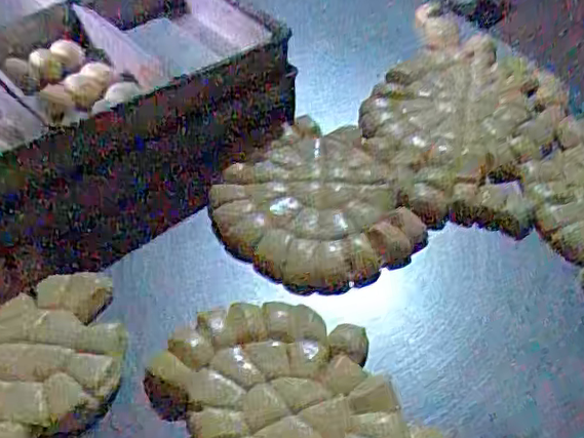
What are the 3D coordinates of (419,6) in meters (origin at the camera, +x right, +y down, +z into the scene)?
(0.183, -0.303, 0.900)

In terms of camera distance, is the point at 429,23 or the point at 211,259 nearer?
the point at 211,259

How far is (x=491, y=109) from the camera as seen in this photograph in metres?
0.766

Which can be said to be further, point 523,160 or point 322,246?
point 523,160

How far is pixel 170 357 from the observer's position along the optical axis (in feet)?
1.755

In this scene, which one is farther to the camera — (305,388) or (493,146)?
(493,146)

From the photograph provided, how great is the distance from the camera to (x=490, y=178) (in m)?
0.682

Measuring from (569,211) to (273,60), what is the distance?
0.354 m

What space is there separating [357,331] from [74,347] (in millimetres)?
248

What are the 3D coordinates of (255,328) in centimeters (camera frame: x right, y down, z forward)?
(-3.3, 9.8, 54.5)

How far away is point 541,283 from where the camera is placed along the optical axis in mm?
611

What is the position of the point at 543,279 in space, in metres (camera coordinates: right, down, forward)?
(0.256, 0.061, 0.613)

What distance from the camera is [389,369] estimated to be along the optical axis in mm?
529

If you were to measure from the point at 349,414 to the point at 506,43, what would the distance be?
0.583 meters

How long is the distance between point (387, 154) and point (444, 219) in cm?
10.5

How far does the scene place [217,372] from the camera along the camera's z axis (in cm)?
52.3

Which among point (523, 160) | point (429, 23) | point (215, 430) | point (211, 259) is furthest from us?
point (429, 23)

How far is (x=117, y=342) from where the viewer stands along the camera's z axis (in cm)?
53.8

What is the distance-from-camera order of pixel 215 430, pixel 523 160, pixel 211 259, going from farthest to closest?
pixel 523 160 > pixel 211 259 > pixel 215 430

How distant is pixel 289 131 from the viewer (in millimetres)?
737

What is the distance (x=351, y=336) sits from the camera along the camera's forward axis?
0.544 metres

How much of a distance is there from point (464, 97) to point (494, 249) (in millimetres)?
241
